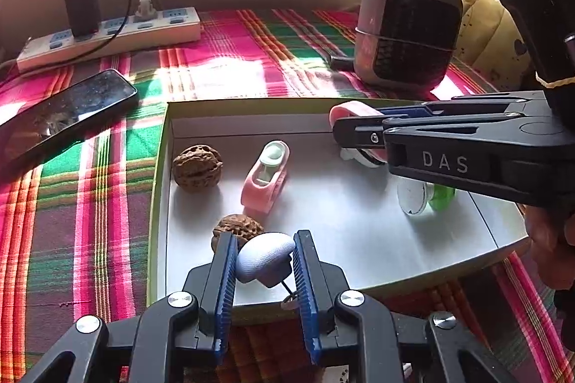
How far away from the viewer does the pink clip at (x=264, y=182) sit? Its depth is about 0.184 meters.
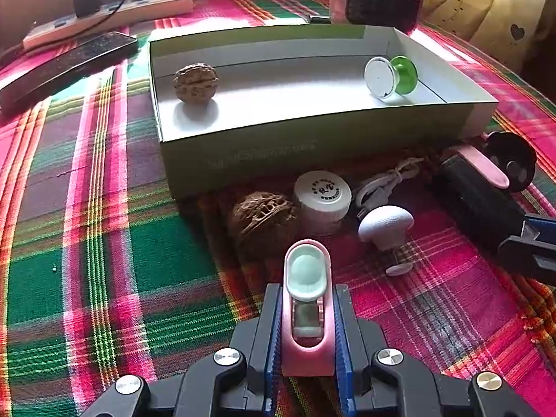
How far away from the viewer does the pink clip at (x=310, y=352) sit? Its depth is about 0.096 meters.
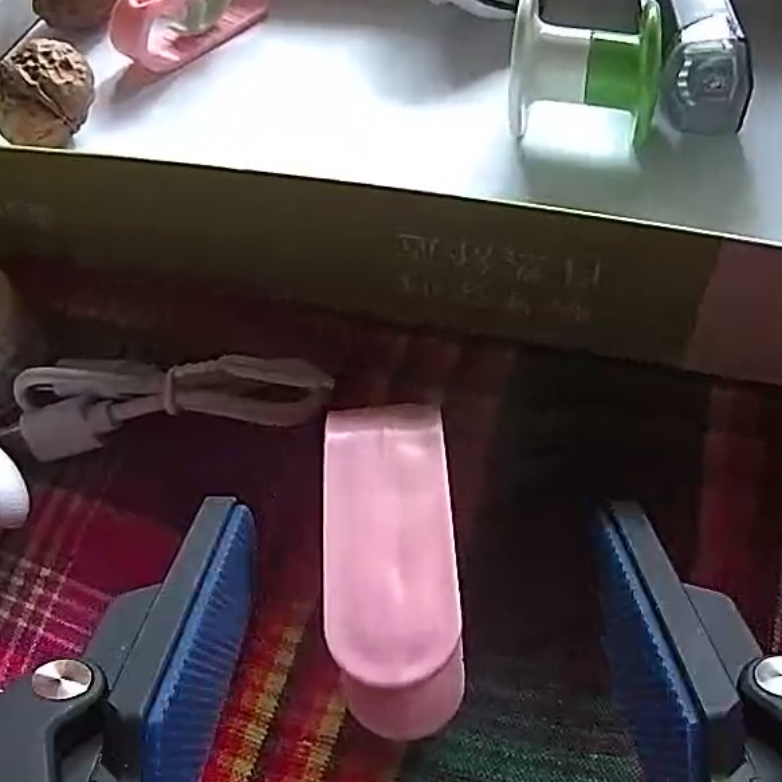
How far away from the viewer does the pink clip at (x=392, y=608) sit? Its depth is about 0.100 meters.
